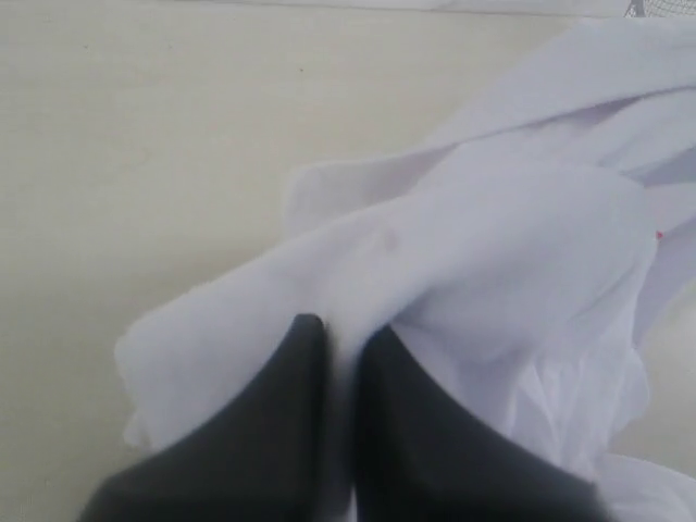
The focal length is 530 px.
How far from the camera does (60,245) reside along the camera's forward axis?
0.837 ft

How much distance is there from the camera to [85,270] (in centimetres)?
25.4

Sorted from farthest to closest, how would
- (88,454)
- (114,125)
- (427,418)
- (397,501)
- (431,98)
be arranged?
(431,98) → (114,125) → (88,454) → (427,418) → (397,501)

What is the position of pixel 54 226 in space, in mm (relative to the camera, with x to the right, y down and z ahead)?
(-139, -5, 258)

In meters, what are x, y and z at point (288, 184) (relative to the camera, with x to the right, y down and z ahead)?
(-0.034, -0.031, 0.316)

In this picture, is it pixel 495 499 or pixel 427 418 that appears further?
pixel 427 418

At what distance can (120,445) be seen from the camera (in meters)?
0.23

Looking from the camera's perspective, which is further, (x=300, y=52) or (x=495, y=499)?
(x=300, y=52)

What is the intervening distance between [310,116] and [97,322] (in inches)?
6.98

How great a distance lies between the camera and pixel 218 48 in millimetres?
340

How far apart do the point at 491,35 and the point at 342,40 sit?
0.481ft

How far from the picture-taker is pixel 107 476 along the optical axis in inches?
8.80

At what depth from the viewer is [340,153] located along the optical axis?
1.118ft

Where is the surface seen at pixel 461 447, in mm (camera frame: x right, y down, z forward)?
(14, 26, 65)

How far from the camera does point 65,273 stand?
25.1 centimetres

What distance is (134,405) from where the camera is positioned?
0.24m

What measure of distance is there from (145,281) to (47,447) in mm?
80

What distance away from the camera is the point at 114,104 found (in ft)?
0.97

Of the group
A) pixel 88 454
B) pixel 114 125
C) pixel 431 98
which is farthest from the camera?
pixel 431 98

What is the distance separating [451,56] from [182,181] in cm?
24.5

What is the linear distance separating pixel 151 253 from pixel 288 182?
0.09 metres

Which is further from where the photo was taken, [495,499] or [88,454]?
[88,454]

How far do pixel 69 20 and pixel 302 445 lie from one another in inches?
12.68
